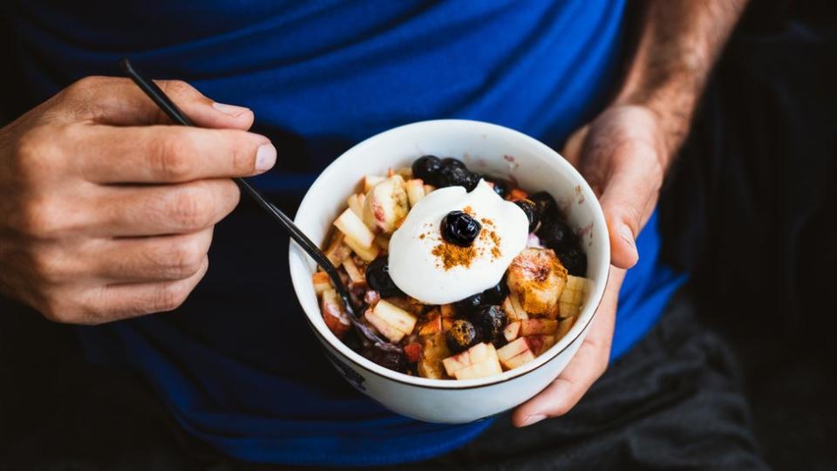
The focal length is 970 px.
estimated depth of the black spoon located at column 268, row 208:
0.429m
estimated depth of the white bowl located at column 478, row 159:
0.490m
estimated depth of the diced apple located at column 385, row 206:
0.454m
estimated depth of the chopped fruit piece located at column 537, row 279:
0.437m
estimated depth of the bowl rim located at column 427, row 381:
0.398m
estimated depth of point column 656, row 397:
0.555m
